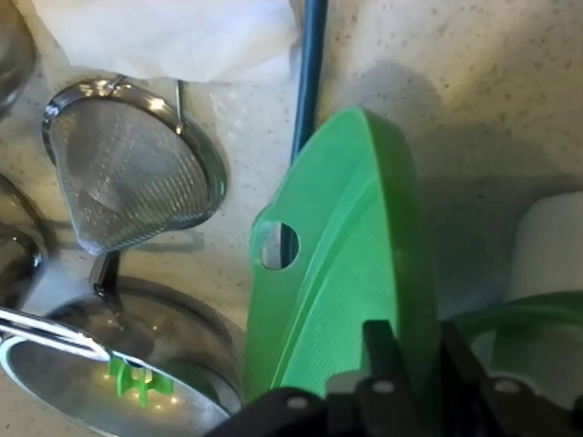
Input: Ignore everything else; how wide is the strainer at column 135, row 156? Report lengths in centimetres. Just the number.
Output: 7.4
